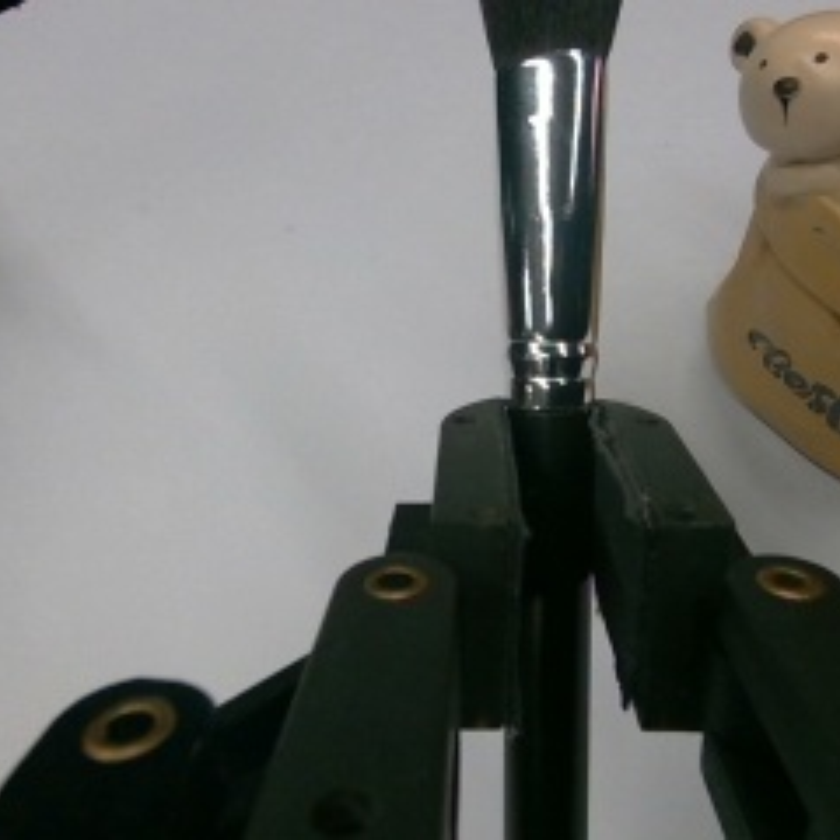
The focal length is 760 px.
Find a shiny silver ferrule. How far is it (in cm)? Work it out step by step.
Position in the image: (551, 89)
Opposite edges: (551, 54), (551, 407)
Apparent size = 407 - 54 = 353 px
Real size ≈ 3.9 cm
Distance = focal length · real size / apparent size = 760 · 3.9 / 353 = 8.4 cm
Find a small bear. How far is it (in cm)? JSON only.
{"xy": [817, 61], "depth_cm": 12.6}
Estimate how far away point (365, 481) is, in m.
0.21
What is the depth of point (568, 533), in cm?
8.8
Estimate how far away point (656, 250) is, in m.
0.24
